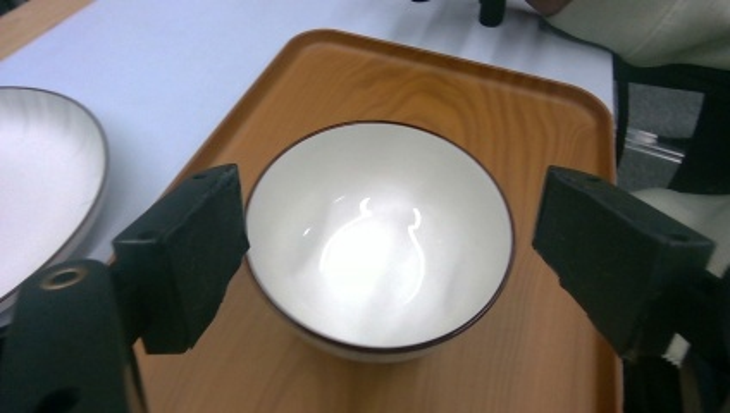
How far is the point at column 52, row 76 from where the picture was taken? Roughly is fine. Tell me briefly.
The z-distance from the camera to the point at column 52, row 76 is 31cm.

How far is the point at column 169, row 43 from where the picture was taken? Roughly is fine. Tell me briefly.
The z-distance from the camera to the point at column 169, row 43 is 34cm.

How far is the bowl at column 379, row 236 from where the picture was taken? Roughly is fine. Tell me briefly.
The z-distance from the camera to the bowl at column 379, row 236 is 20cm.

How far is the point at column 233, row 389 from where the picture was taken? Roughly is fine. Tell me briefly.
The z-distance from the camera to the point at column 233, row 389 is 18cm.

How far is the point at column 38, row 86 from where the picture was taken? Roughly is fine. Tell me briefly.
The z-distance from the camera to the point at column 38, row 86 is 30cm.

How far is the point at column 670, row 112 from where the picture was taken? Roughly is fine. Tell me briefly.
The z-distance from the camera to the point at column 670, row 112 is 108cm.

